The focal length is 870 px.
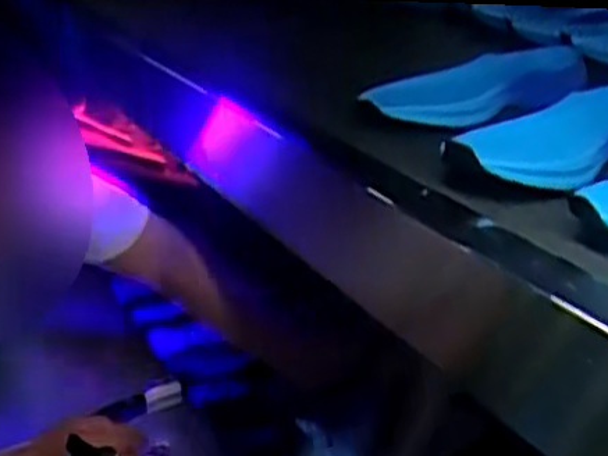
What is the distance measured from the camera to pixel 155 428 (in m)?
0.975

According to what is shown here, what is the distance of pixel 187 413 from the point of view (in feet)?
3.382

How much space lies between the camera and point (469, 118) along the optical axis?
2.455 feet

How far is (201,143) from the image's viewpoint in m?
1.057

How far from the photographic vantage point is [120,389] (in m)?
1.032

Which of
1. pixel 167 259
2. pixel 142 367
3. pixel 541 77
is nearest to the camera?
pixel 541 77

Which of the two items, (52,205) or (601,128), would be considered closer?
(601,128)

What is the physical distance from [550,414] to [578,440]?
0.023 meters

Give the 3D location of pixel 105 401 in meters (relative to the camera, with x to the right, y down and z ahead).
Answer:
(-0.232, 0.202, 1.022)

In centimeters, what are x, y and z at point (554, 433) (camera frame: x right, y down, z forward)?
(14.1, 11.6, 48.8)

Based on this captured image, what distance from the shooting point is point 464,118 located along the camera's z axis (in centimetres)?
74.7

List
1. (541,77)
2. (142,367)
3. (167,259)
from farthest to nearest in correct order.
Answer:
(142,367), (167,259), (541,77)

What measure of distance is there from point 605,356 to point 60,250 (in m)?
0.865

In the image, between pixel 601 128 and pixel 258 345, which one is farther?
pixel 258 345

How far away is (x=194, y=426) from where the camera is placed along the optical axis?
1.006 metres

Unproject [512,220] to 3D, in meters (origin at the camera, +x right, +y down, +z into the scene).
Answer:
(0.141, -0.005, 0.586)

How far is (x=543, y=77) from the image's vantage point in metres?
0.790

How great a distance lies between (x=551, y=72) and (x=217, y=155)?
1.575ft

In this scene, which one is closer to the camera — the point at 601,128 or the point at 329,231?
the point at 601,128

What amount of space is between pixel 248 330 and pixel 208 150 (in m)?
0.246

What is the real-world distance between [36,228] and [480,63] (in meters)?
0.640

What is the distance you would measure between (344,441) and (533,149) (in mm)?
295

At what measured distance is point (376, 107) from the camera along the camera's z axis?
712 millimetres
